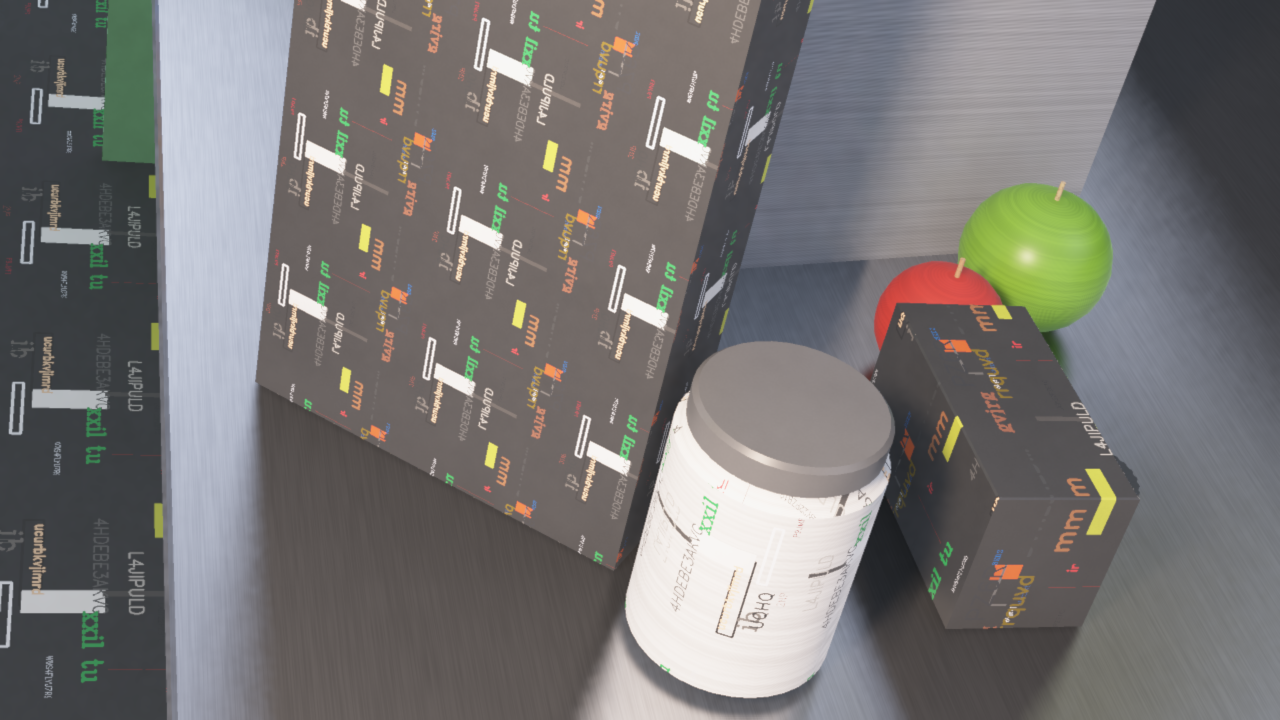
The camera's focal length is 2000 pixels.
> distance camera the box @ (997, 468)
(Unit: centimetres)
81.4 cm.
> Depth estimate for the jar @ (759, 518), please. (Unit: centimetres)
72.5 cm.
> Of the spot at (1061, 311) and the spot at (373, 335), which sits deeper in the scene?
The spot at (1061, 311).
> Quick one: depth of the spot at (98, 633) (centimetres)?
189.5 cm.
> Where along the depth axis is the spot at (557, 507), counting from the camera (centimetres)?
82.9 cm.
